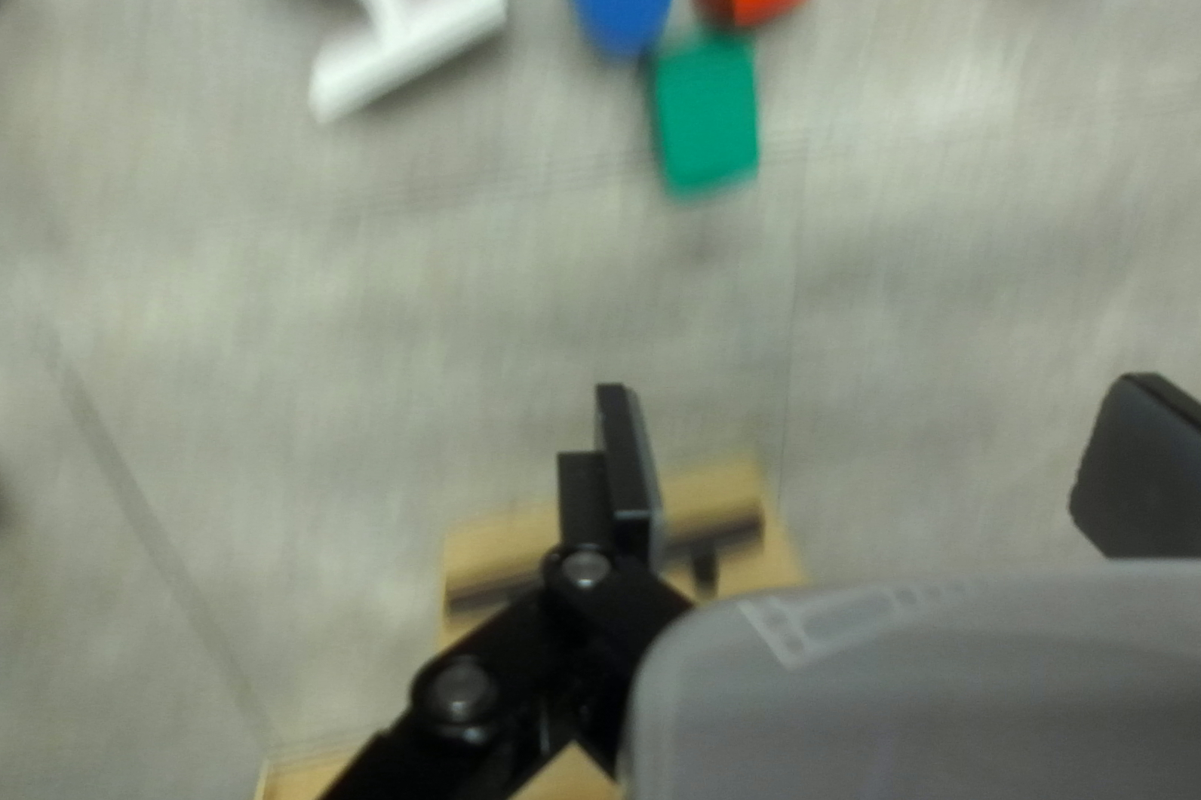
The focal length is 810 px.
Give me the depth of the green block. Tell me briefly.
It's 0.256 metres away.
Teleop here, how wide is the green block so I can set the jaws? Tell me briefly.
0.033 metres wide.
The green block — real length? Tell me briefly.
I'd say 0.047 metres.
